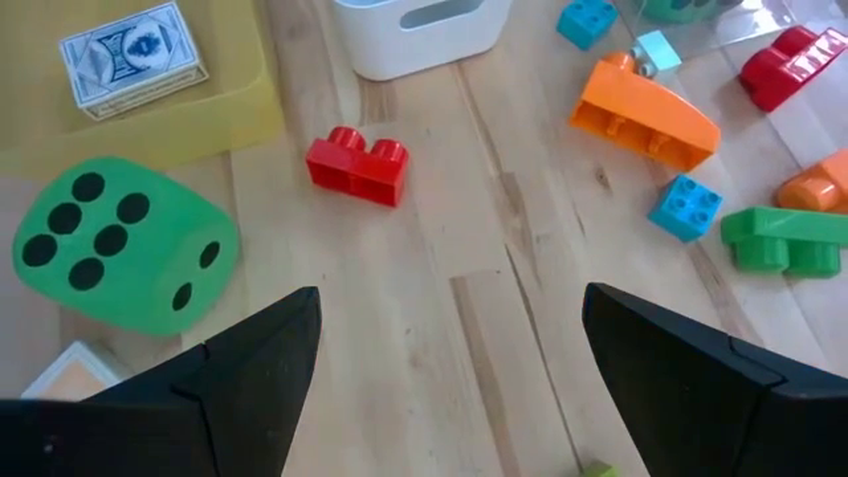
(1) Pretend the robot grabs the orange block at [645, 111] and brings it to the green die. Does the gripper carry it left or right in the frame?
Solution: Left
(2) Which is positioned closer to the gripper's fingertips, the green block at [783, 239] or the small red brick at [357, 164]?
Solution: The small red brick
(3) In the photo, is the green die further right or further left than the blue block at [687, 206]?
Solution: Left
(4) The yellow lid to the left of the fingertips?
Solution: Yes
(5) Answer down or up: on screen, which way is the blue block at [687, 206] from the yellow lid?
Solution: Down
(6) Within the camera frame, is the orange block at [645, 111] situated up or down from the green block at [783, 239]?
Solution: Up
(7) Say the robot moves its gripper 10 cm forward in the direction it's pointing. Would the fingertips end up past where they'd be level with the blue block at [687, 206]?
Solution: No
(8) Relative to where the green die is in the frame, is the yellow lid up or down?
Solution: Up
